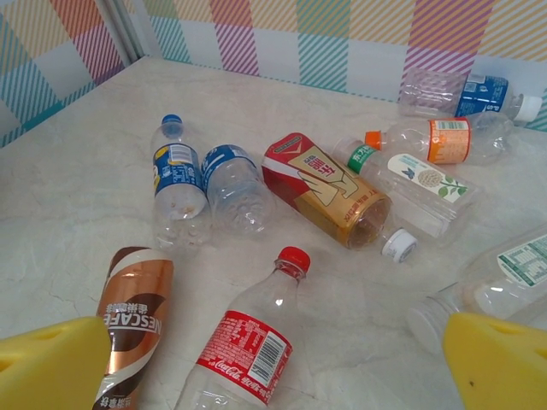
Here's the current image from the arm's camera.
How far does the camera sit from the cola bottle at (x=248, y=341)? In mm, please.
242 millimeters.

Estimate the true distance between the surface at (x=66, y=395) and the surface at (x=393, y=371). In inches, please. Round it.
10 inches.

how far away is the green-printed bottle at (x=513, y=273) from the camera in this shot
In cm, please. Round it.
25 centimeters.

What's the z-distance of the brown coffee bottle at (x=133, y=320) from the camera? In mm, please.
273 millimeters.

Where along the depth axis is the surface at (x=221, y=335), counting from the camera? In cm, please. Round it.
25 centimeters.

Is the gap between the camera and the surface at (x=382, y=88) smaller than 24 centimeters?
No.

